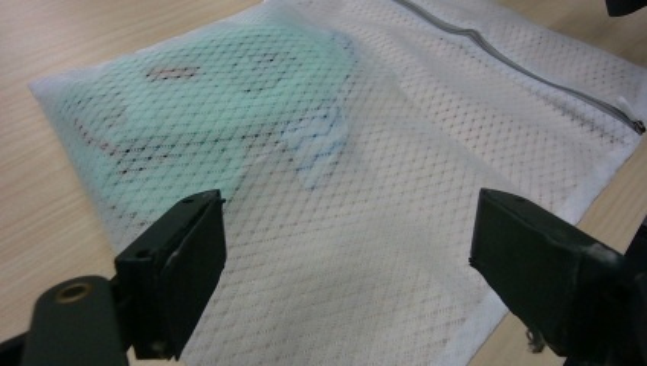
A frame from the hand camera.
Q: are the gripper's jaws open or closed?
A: open, with a gap between them
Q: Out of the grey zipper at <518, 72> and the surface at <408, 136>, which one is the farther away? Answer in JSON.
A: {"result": "grey zipper at <518, 72>"}
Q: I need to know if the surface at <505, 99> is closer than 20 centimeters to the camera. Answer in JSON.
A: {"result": false}
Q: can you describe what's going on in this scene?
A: a white mesh bag with a grey zipper is lying on a light wood-look surface, with something pale green and a bit of blue showing through the mesh. two black gripper fingers reach in from the bottom corners, spread apart over the bag.
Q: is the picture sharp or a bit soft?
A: it's a bit soft and grainy, but the main things are still easy to make out.
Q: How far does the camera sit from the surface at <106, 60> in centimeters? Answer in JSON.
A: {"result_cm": 24.3}
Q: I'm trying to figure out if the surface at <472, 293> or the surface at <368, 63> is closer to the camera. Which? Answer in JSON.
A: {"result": "surface at <472, 293>"}
